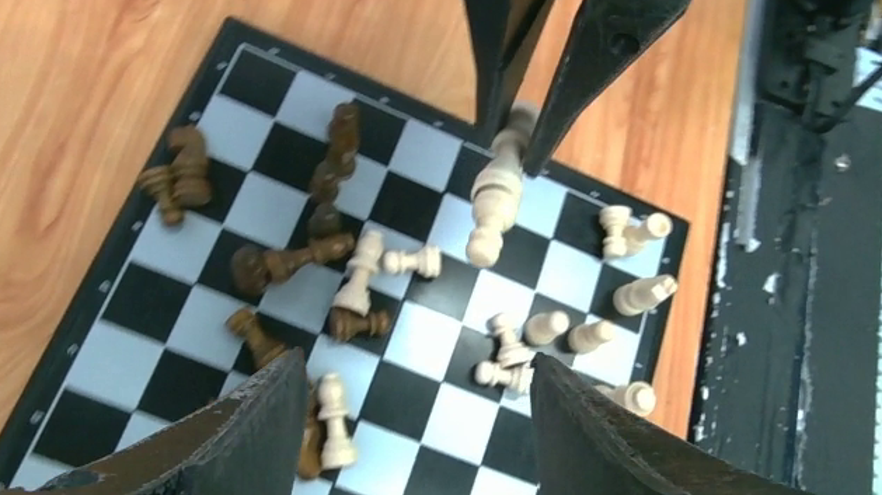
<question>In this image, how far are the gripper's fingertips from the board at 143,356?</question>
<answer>17.9cm</answer>
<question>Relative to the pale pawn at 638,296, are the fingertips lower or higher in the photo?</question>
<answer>lower</answer>
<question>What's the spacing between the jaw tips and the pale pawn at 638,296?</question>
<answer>19.7cm</answer>
